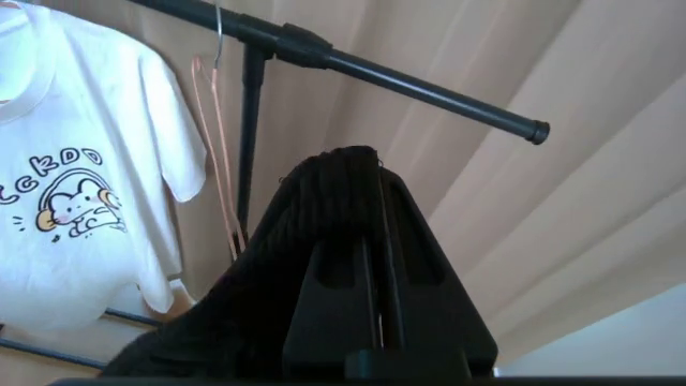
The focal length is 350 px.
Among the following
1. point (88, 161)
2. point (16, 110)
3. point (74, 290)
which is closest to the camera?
point (16, 110)

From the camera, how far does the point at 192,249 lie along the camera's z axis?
1027 millimetres

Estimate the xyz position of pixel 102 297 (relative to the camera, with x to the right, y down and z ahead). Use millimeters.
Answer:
(-613, 263, 884)

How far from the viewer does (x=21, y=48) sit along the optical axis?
0.43 m

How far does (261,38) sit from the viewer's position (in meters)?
0.32

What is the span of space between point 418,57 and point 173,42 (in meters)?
0.39

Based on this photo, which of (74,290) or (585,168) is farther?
(74,290)

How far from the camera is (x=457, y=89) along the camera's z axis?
55.4cm

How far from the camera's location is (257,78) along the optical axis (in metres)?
0.36

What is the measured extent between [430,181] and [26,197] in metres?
0.70

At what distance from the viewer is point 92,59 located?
471 millimetres

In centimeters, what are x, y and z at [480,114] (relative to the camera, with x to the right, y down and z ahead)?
(13.3, -7.8, 33.9)

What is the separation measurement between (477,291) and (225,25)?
36.57 inches

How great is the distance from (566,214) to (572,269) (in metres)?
0.22

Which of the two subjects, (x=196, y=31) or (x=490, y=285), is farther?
(x=490, y=285)

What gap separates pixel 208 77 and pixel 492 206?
1.958 feet

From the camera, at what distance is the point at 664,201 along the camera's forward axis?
25.55 inches

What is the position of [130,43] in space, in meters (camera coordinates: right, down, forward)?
(-0.300, -0.213, 0.490)

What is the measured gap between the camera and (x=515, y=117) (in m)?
0.34

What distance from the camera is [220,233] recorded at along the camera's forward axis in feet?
3.44

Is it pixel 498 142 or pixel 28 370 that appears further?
pixel 28 370

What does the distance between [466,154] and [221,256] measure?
867 millimetres

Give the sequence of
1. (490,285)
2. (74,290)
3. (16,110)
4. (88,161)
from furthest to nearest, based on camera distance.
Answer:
(490,285) > (74,290) > (88,161) > (16,110)
